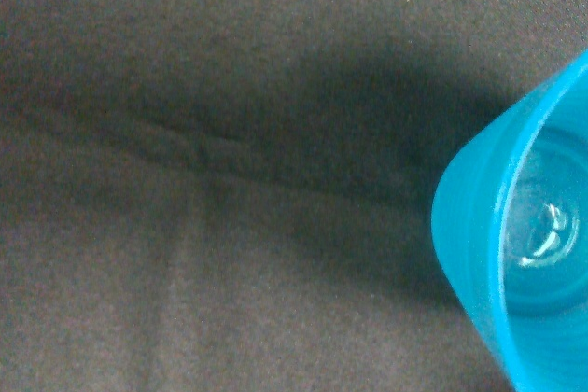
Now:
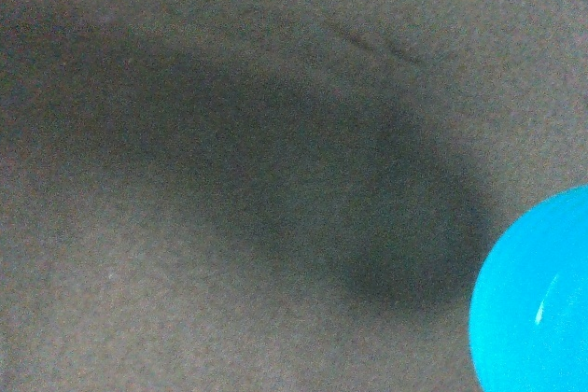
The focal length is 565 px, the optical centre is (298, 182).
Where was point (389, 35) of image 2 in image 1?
[201, 110]
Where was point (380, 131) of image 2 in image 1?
[204, 215]
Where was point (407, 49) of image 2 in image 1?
[222, 124]
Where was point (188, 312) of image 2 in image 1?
out of view
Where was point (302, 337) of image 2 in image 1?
out of view
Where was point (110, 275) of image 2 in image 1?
out of view
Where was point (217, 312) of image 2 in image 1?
out of view
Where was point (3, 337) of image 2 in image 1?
out of view
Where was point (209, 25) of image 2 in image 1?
[3, 123]
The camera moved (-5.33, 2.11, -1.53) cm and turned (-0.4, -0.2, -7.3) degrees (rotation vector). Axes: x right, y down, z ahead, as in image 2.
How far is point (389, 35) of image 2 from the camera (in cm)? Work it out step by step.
Same point in image 1: (201, 110)
Lens distortion: small
With the camera's turn undone = (201, 110) rotated by (0.4, 0.2, 7.3) degrees = (213, 94)
Parallax in x = 213 - 389 = -176 px
Pixels from centre = 213 - 298 = -85 px
Depth = (focal length × move right - pixels from centre × move ahead) / parallax = (565 × (-5.33) - (-85) × (-1.53)) / (-176) = (-3011.45 - 130.05) / (-176) = -3141.5 / (-176) = 17.8 cm
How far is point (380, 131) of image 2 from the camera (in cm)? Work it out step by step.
Same point in image 1: (204, 215)
Lens distortion: small
With the camera's turn undone = (204, 215) rotated by (0.4, 0.2, 7.3) degrees = (203, 199)
Parallax in x = 203 - 380 = -177 px
Pixels from centre = 203 - 298 = -95 px
Depth = (focal length × move right - pixels from centre × move ahead) / parallax = (565 × (-5.33) - (-95) × (-1.53)) / (-177) = (-3011.45 - 145.35) / (-177) = -3156.8 / (-177) = 17.8 cm
